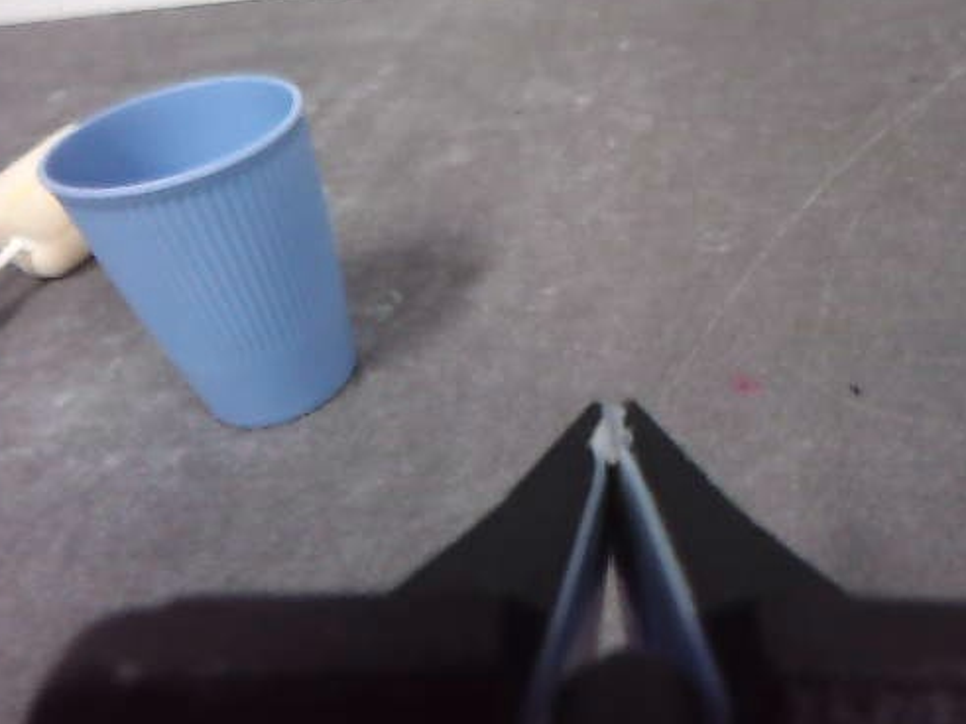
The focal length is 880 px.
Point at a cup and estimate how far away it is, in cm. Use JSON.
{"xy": [213, 246], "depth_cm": 26.6}
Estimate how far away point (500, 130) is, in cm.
50.4
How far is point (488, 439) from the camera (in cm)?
30.3
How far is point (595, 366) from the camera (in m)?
0.326
